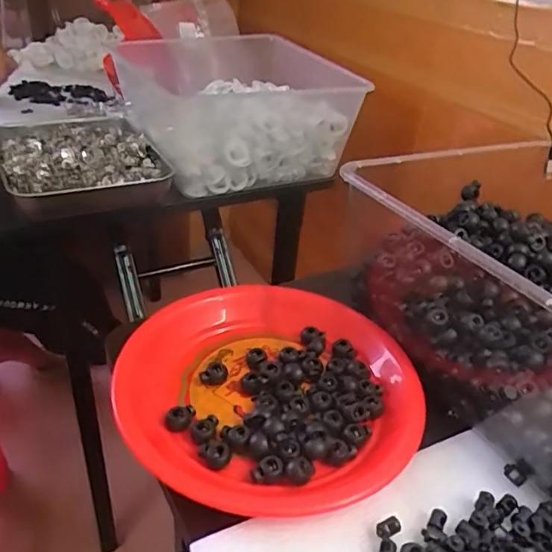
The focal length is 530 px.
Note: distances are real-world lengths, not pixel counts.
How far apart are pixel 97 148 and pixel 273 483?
1.754 ft

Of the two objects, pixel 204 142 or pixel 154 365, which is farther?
pixel 204 142

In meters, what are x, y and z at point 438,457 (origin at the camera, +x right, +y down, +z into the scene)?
(0.116, 0.130, 0.375)

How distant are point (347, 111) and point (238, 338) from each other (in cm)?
40.2

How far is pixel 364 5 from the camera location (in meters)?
0.965

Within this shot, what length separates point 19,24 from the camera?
60.55 inches

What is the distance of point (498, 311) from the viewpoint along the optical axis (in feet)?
1.360

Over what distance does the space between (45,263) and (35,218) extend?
38.5 cm

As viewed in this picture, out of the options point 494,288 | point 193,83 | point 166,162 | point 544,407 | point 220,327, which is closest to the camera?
point 544,407

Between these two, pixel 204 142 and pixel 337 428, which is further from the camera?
pixel 204 142

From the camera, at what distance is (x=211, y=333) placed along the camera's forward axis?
1.569ft

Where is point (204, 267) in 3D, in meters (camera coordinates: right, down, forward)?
(-0.120, -0.014, 0.873)

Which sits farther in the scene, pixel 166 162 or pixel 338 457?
pixel 166 162

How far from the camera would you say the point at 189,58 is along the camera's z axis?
933 millimetres

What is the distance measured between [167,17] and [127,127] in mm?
318

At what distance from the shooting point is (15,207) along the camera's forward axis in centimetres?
60.4

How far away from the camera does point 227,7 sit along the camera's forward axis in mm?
938

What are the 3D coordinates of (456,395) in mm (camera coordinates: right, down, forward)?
(143, 94, 415)

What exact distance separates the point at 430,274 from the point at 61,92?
863mm

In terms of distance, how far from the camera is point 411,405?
0.398 meters

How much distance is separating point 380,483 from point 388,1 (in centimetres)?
87.0

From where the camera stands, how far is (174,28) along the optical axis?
1.016 m

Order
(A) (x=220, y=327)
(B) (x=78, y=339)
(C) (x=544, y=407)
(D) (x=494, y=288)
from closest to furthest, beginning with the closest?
(C) (x=544, y=407) < (D) (x=494, y=288) < (A) (x=220, y=327) < (B) (x=78, y=339)
